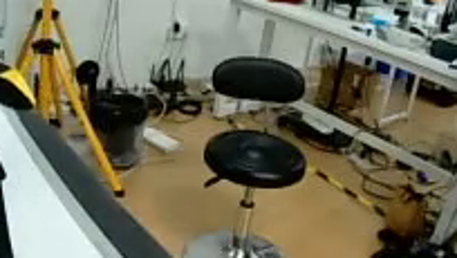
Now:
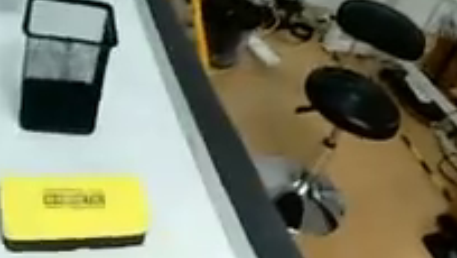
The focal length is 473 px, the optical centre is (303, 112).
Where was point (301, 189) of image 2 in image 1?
[238, 256]
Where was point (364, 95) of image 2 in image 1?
[261, 149]
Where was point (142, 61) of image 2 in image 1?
[37, 187]
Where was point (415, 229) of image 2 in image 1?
[361, 253]
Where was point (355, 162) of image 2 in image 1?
[278, 213]
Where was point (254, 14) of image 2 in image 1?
[140, 106]
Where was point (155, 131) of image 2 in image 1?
[66, 246]
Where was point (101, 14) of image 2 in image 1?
out of view
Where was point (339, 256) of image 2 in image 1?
out of view
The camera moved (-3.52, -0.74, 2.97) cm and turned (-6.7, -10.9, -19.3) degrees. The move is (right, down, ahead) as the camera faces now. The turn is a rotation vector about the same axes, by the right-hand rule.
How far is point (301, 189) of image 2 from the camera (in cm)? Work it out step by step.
In image 1: (238, 256)
Lens distortion: too large to triangulate
Estimated depth ~ 161.3 cm
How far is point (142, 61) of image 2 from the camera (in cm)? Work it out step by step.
In image 1: (37, 187)
Lens distortion: too large to triangulate
Estimated depth ~ 51.9 cm
